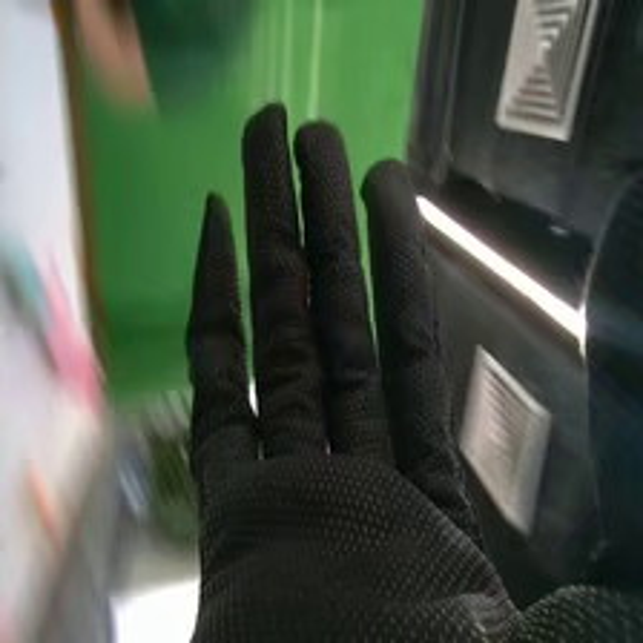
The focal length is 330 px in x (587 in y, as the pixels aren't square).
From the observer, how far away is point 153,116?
1289 mm

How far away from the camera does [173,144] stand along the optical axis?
4.392 feet

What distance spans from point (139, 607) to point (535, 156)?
11.498 feet

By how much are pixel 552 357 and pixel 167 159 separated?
2173 mm

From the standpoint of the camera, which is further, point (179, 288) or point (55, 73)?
point (179, 288)

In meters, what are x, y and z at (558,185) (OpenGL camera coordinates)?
(1.379, 0.446, -1.897)

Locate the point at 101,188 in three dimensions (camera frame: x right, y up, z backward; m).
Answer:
(-0.891, 0.296, -1.286)

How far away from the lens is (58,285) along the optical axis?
337 millimetres

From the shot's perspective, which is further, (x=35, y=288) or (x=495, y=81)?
(x=495, y=81)

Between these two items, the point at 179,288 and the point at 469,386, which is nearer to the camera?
the point at 179,288

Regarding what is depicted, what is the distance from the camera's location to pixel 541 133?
6.366 ft

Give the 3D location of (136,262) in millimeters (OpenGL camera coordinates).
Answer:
(-809, 137, -1385)

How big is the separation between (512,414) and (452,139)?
1.28 m

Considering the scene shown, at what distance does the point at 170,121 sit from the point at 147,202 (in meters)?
0.21

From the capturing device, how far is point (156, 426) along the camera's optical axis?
9.852 feet

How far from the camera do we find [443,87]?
8.818 ft

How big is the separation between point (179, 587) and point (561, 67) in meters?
3.53

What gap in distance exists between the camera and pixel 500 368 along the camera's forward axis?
225.6cm

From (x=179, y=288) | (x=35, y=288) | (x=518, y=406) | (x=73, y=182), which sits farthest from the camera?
(x=518, y=406)

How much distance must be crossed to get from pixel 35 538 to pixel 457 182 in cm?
274.6

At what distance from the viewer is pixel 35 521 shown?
0.30 meters

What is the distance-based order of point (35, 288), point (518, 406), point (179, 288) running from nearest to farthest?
1. point (35, 288)
2. point (179, 288)
3. point (518, 406)

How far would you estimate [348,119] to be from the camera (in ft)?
4.99
